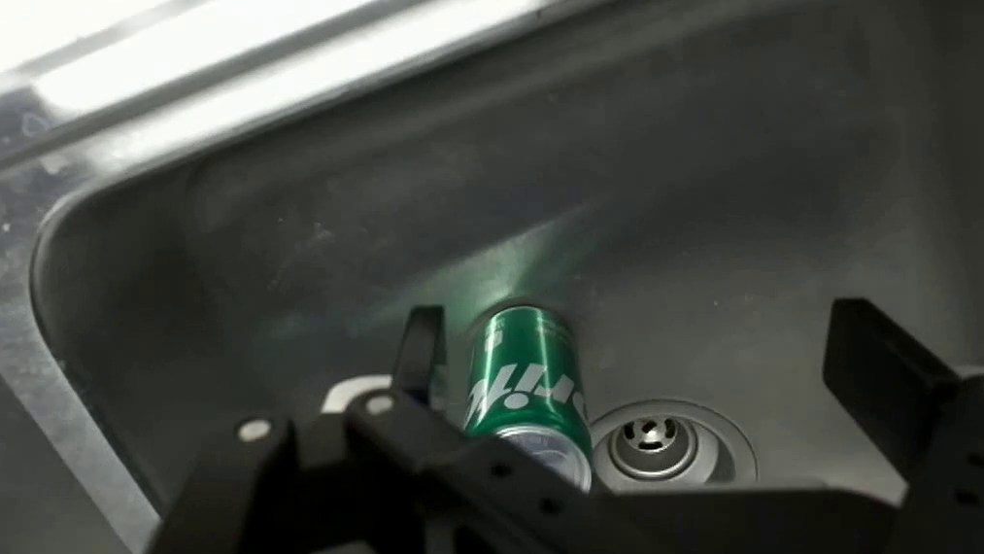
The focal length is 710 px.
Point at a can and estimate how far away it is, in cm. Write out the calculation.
Location: (524, 400)
Opposite edges: (468, 398), (584, 398)
Size in pixels = 584 - 468 = 116 px
Actual size ≈ 5.2 cm
Distance = focal length · actual size / size in pixels = 710 · 5.2 / 116 = 31.8 cm
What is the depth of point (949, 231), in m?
0.329
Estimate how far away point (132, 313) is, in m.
0.290
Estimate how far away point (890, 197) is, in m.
0.343
